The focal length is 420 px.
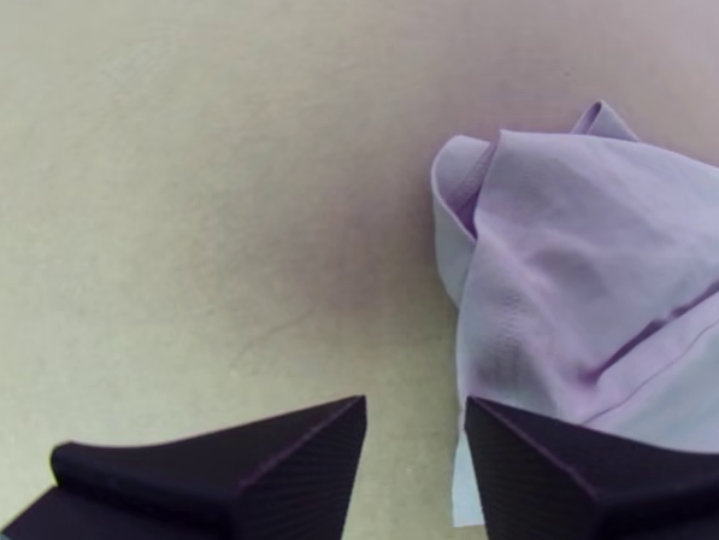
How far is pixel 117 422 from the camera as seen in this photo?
126 mm

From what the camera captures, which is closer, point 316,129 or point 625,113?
point 316,129

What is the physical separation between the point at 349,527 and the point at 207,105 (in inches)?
6.63

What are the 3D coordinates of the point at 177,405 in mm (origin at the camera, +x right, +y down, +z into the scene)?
(-65, 46, 131)

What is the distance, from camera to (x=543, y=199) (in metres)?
0.13

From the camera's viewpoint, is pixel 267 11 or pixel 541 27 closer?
pixel 267 11

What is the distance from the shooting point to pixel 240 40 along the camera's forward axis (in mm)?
149

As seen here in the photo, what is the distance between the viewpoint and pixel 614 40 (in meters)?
0.19

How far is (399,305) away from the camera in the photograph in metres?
0.15

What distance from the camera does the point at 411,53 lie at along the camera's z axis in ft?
0.53

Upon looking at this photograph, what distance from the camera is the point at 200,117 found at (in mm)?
143

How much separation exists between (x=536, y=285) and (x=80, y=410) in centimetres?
16.8

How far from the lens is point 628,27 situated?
0.20 metres

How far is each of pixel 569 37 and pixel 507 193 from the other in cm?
13.0

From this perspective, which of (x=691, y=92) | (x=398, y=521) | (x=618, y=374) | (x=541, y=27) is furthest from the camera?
(x=691, y=92)

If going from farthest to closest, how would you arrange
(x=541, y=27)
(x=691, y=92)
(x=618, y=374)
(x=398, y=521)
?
(x=691, y=92) > (x=541, y=27) > (x=398, y=521) > (x=618, y=374)

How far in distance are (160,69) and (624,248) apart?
0.19 metres

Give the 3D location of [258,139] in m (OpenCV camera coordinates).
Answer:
(-0.038, -0.048, 0.146)

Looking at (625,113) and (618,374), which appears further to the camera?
(625,113)

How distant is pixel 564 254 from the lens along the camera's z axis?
0.411 feet

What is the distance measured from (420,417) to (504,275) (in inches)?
2.46

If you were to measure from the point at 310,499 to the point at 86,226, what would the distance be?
0.13 meters

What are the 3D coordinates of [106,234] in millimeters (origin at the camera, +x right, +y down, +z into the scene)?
(-94, -14, 133)
